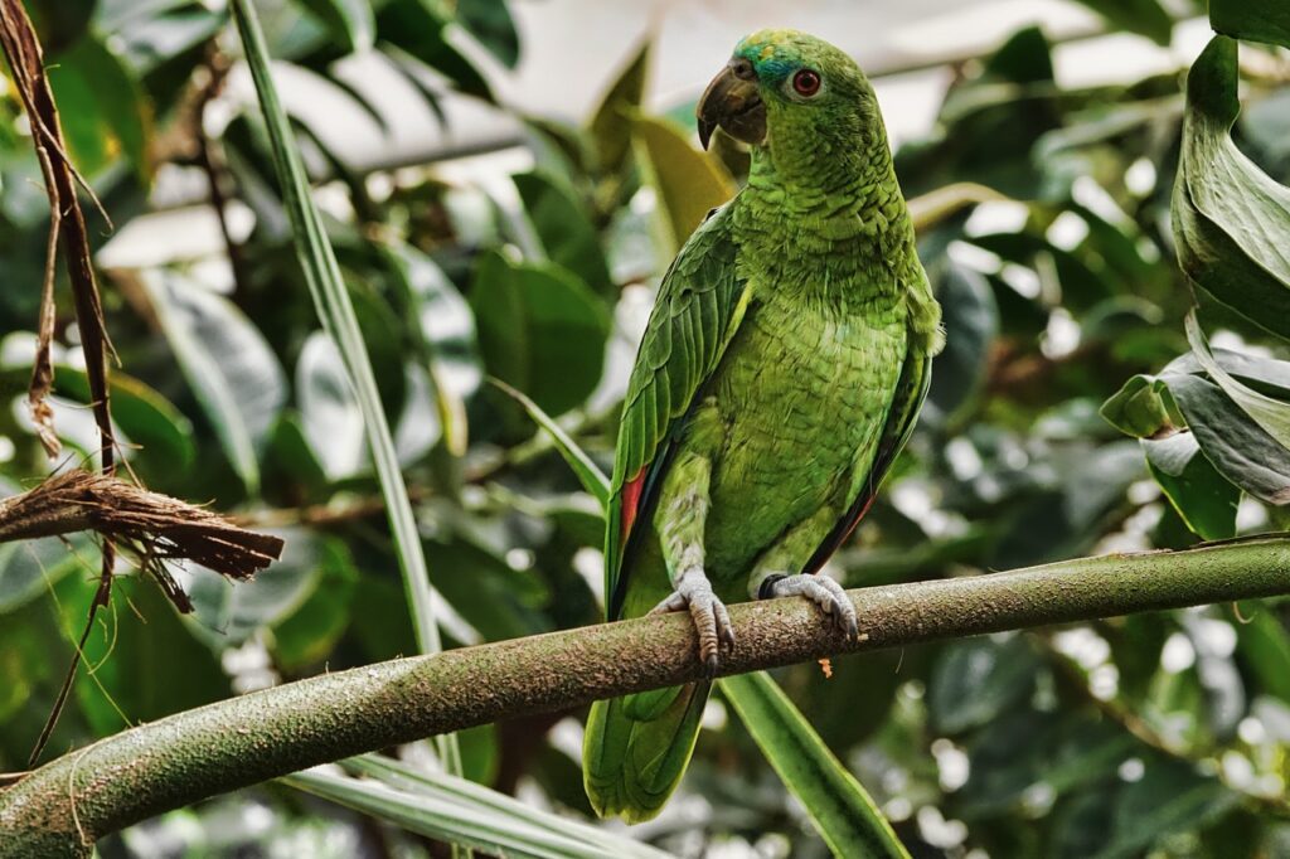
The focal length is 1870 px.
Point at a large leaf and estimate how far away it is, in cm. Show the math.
Pixel: (222, 368)
Edges: (168, 275), (258, 484)
Span in the image = √((258 − 168)² + (484 − 275)²) = 228 px
Real span ≈ 14.2 cm
Depth = focal length × real span ÷ span in the image = 1870 × 14.2 ÷ 228 = 116.5 cm
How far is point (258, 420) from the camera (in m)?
1.162
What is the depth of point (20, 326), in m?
1.233
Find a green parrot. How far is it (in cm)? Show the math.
Pixel: (764, 391)
Edges: (641, 816), (854, 62)
Span in the image = √((854 − 641)² + (816 − 62)²) = 784 px
Real span ≈ 33.9 cm
Depth = focal length × real span ÷ span in the image = 1870 × 33.9 ÷ 784 = 80.9 cm
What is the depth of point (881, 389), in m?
0.821
